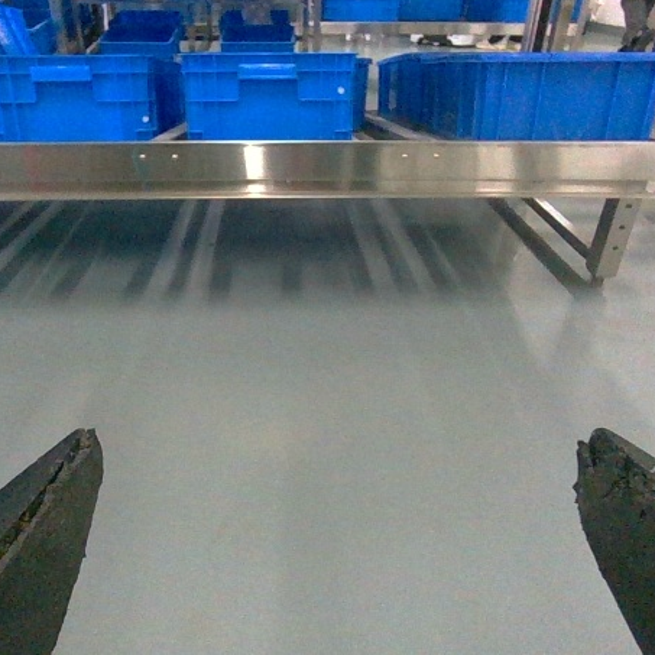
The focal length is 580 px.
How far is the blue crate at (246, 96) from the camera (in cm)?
102.7
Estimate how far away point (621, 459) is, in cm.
9.0
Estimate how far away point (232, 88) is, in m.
1.035
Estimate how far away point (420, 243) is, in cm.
155.0
